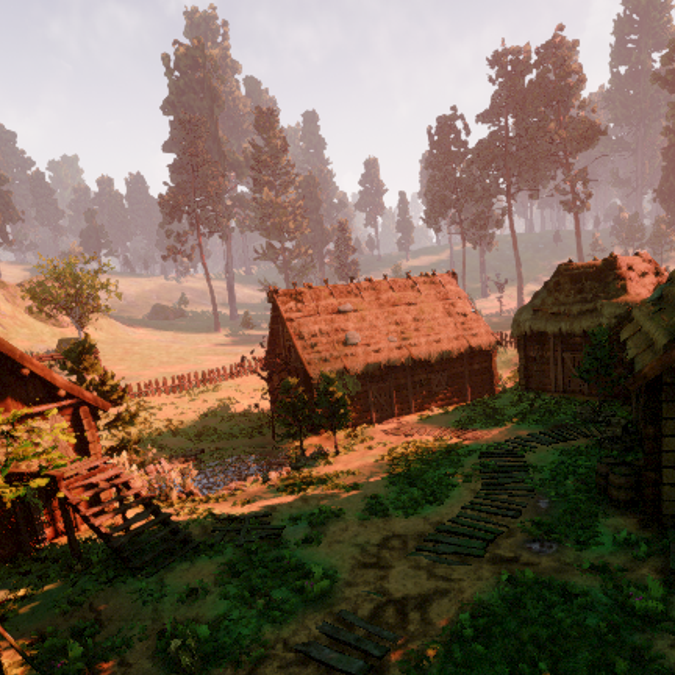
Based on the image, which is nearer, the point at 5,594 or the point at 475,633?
the point at 475,633

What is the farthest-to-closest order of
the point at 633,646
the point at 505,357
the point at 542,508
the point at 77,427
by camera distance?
the point at 505,357
the point at 77,427
the point at 542,508
the point at 633,646

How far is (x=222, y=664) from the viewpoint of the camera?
7.68 m

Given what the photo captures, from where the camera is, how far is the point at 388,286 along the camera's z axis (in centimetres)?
3168

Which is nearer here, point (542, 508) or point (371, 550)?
point (371, 550)

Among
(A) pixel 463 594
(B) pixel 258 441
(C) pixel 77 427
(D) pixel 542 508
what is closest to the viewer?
(A) pixel 463 594

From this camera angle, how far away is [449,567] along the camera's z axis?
9.66 m

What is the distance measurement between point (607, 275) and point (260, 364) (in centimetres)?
2743

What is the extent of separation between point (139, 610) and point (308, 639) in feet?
13.2

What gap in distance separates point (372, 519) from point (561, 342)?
16331mm

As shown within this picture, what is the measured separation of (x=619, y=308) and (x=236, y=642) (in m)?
20.7

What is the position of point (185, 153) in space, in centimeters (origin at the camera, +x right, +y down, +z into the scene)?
(-2108, -2508, 7535)

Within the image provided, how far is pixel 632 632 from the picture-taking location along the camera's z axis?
7.02 metres

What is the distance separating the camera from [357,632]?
811 centimetres

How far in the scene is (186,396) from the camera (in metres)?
35.8

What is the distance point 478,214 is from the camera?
7293cm

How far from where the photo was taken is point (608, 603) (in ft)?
25.1

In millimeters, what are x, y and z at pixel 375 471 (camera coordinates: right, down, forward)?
(1402, 4858, 17436)

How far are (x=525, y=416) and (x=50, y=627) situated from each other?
1821cm

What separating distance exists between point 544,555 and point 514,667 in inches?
150

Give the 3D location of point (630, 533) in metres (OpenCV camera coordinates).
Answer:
(6.40, 4.28, 10.11)

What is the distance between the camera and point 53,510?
14345 millimetres

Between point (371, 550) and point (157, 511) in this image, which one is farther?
point (157, 511)
